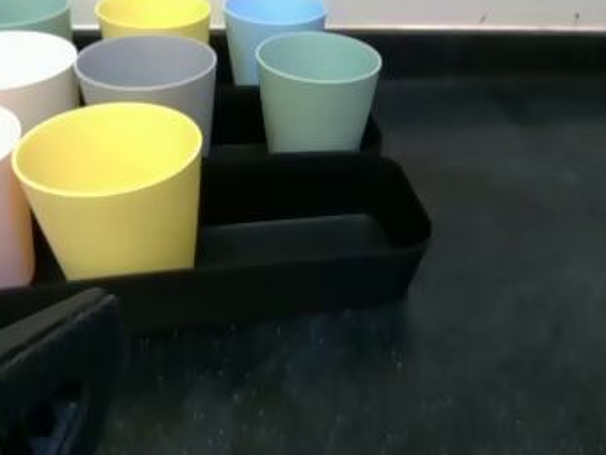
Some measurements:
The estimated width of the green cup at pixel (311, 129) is 6.7 centimeters.
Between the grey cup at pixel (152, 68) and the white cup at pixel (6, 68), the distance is 7.9 centimeters.
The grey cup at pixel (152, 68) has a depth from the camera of 35.3 centimeters.
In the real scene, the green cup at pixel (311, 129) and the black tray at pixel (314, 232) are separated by 6.2 centimeters, point to point.
